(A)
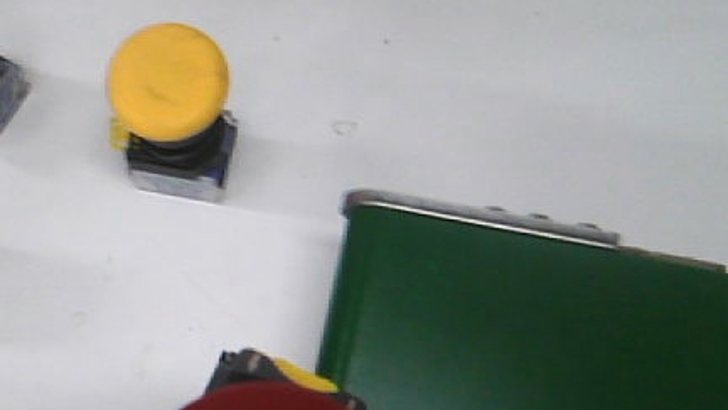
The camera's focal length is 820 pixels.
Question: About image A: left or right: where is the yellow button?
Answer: left

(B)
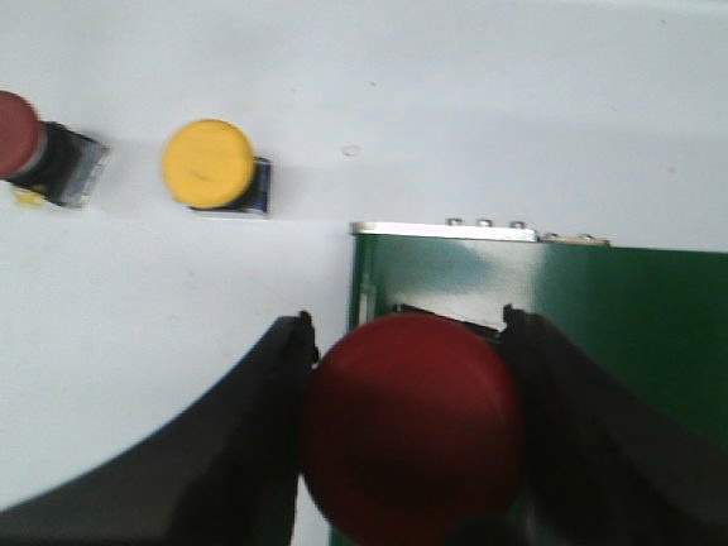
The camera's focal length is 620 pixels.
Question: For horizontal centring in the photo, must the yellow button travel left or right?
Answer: right

